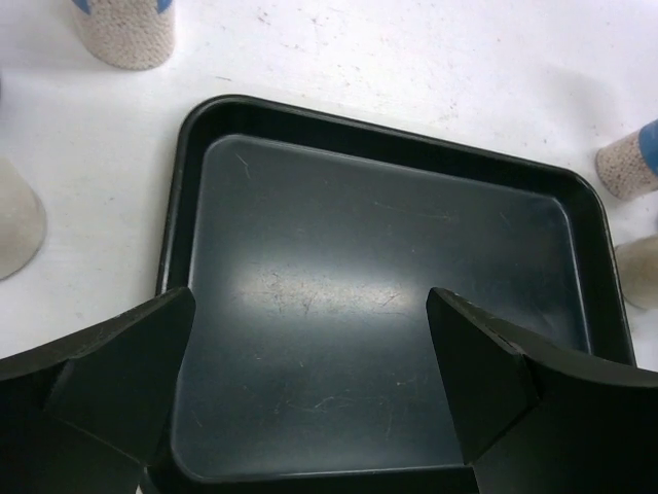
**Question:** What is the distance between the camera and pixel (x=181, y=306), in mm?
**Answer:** 139 millimetres.

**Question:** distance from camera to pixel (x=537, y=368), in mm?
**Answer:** 74 millimetres.

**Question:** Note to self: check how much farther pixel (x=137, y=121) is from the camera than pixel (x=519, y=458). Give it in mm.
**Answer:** 171 millimetres.

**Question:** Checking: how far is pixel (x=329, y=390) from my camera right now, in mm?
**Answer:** 244 millimetres.

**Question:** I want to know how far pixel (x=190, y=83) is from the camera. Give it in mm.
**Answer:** 270 millimetres.

